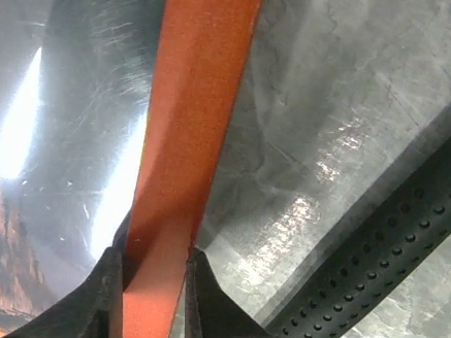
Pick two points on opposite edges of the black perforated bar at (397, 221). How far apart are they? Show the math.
True span ≈ 1.8 cm
Opposite edges: (381, 204), (429, 253)
Span in the image = √((429 − 381)² + (253 − 204)²) = 69 px
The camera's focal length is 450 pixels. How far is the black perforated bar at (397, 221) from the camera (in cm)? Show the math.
Depth = focal length × true span ÷ span in the image = 450 × 1.8 ÷ 69 = 11.7 cm
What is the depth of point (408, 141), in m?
0.121
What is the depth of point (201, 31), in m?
0.100
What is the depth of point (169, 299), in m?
0.146
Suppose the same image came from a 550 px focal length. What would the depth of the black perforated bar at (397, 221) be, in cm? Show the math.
Depth = focal length × true span ÷ span in the image = 550 × 1.8 ÷ 69 = 14.3 cm
